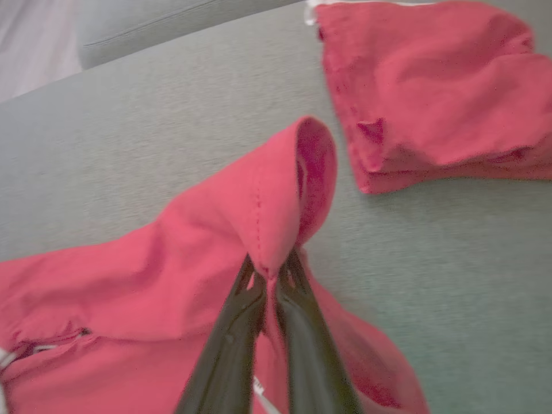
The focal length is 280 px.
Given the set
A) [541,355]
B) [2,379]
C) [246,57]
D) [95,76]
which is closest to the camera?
[541,355]

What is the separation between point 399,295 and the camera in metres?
0.169

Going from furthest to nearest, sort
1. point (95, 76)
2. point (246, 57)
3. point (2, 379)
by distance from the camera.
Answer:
point (95, 76)
point (246, 57)
point (2, 379)

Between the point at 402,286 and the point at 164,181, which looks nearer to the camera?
the point at 402,286

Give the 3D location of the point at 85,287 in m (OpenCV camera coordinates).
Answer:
(-0.131, 0.055, 0.185)

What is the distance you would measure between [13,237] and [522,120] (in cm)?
39.4

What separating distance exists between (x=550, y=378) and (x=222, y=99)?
299 mm

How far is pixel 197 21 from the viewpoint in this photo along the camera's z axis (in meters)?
0.451

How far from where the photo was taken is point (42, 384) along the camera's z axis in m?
0.178

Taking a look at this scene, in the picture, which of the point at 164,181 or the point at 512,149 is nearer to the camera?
the point at 512,149

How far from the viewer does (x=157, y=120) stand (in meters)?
0.267

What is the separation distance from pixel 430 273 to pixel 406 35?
0.163 m

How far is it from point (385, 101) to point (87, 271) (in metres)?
0.229

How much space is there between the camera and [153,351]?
0.568 feet

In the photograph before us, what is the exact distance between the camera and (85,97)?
31.7 cm

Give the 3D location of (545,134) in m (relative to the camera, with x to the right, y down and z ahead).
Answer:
(0.146, -0.040, 0.156)

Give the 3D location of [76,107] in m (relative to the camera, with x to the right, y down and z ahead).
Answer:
(-0.219, -0.110, 0.309)

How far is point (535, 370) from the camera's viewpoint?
0.144m

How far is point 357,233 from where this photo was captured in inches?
7.40

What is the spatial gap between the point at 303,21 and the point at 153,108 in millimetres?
178

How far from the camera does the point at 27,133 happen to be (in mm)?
309

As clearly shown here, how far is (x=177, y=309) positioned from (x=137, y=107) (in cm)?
21.5
